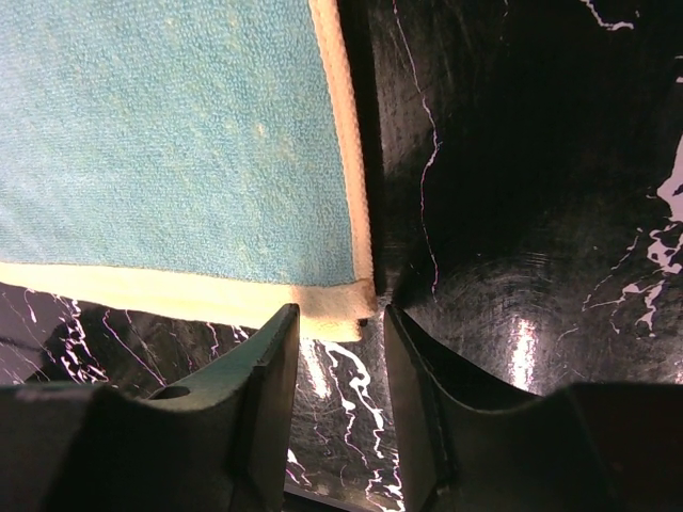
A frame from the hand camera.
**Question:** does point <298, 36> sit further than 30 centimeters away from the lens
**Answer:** No.

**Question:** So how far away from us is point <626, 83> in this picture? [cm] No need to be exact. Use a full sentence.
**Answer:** Point <626, 83> sits 9 centimeters from the camera.

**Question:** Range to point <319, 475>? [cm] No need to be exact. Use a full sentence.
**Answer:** From the lens, point <319, 475> is about 25 centimeters away.

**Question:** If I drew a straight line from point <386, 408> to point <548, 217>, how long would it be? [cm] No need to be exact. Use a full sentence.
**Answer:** The Euclidean distance from point <386, 408> to point <548, 217> measures 12 centimeters.

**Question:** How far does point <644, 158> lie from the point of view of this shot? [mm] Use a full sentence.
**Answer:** From the lens, point <644, 158> is about 98 millimeters away.

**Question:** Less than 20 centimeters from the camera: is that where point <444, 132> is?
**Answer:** Yes.

